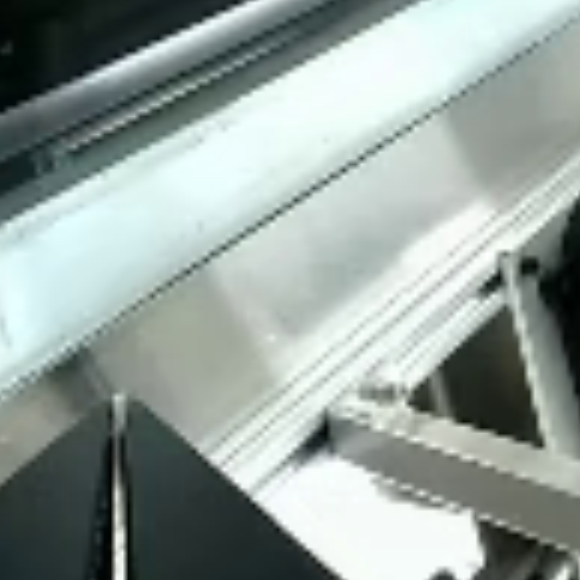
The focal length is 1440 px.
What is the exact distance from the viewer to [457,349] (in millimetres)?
520

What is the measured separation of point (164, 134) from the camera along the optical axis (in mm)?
403

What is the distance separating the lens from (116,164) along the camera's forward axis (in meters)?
0.388

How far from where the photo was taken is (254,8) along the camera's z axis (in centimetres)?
43.4

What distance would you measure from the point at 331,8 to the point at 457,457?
0.151m

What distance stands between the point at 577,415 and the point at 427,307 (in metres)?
0.105

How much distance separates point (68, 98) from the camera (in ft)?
1.225

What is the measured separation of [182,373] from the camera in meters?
0.410

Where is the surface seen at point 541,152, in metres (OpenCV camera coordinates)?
(0.097, -0.054, 0.575)

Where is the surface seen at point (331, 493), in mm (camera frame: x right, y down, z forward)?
(13, 65, 466)

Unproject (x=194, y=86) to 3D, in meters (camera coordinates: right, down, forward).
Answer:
(-0.027, -0.059, 0.413)

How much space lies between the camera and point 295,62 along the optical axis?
17.72 inches

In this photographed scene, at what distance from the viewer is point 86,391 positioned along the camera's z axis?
1.247 ft

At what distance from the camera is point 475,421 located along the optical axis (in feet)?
1.733
